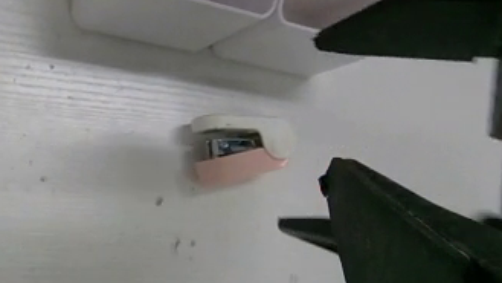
<question>Going 20 centimetres along the direction the fingers point: short of the small pink stapler at pixel (243, 149) still? Return a boolean.</question>
<answer>false</answer>
<question>Which direction and how far sideways to align the fingertips with the small pink stapler at pixel (243, 149)? Measure in cm.</question>
<answer>right 5.0 centimetres</answer>
